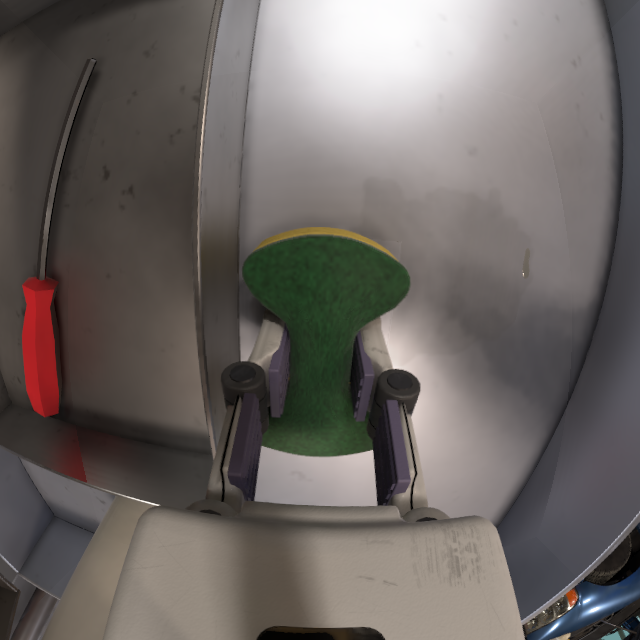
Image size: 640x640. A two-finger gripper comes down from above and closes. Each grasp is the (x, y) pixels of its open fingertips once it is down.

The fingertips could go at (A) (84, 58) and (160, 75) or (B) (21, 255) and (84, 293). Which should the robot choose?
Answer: B

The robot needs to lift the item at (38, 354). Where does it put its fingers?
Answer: [[35, 247], [65, 258]]

